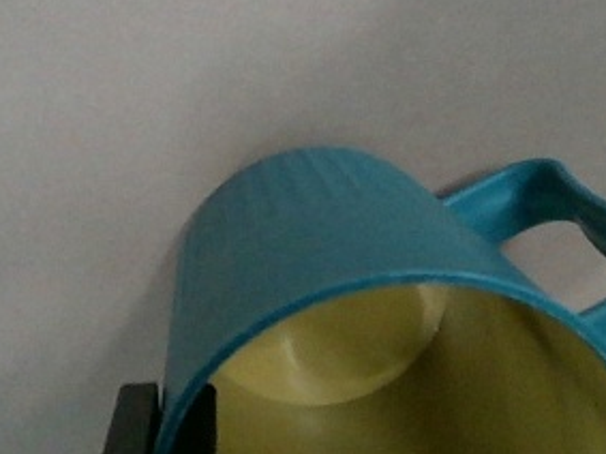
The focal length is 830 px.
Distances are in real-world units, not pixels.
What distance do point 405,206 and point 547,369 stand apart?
0.04 metres

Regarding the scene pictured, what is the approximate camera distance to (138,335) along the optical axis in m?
0.23

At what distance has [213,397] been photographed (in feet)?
0.52

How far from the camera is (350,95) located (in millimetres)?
213

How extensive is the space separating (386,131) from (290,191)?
0.05 meters

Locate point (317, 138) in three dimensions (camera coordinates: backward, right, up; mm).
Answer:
(-215, 4, 23)

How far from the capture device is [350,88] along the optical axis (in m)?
0.21

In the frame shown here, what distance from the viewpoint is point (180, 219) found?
0.710 ft

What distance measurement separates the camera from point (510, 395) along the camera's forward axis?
0.19 m

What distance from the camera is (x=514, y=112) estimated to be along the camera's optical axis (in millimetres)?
221

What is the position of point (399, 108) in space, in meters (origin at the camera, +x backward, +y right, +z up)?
(-0.216, 0.025, 0.031)

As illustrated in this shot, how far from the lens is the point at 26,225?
211mm

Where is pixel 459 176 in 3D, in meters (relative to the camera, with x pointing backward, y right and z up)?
(-0.224, 0.041, 0.014)

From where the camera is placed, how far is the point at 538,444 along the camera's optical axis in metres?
0.18

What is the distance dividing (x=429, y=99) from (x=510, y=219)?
0.04 meters
